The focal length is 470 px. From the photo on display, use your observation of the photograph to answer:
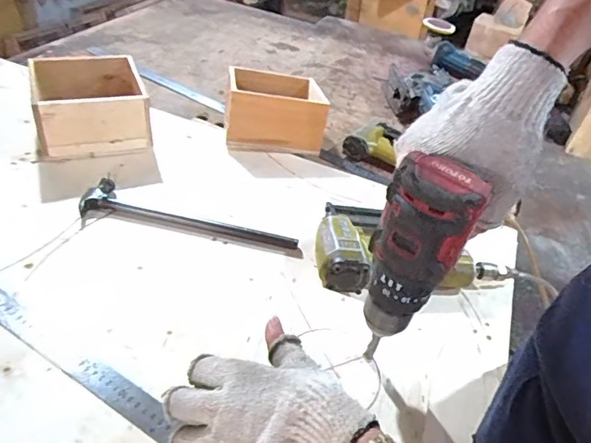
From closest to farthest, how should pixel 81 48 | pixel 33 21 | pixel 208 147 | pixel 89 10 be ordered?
1. pixel 208 147
2. pixel 81 48
3. pixel 33 21
4. pixel 89 10

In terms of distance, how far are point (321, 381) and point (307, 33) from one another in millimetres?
1181

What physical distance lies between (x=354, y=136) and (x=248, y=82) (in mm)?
220

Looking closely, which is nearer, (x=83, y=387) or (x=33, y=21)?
(x=83, y=387)

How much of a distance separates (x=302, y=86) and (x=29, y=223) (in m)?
0.533

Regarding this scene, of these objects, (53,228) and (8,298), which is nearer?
(8,298)

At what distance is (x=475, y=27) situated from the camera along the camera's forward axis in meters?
2.406

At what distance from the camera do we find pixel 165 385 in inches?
18.45

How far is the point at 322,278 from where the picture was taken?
0.570 meters

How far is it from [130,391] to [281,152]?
1.535ft

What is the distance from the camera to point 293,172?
0.774 metres

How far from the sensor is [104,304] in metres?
0.537

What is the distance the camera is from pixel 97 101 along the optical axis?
0.696 m

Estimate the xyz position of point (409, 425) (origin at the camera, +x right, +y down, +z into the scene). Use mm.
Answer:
(90, 161, 372)

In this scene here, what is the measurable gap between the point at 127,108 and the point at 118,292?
0.310 m

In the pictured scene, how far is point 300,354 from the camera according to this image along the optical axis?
0.379 m

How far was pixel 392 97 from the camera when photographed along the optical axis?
3.310ft

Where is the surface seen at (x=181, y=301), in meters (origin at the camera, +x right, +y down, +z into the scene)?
(-0.135, 0.094, 0.554)

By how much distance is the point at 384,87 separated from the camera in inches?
41.65

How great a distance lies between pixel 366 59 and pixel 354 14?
60.09 inches

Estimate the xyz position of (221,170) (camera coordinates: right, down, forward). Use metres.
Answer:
(-0.119, -0.083, 0.755)

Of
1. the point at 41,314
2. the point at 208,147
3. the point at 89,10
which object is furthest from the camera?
the point at 89,10

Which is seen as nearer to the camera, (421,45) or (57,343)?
(57,343)
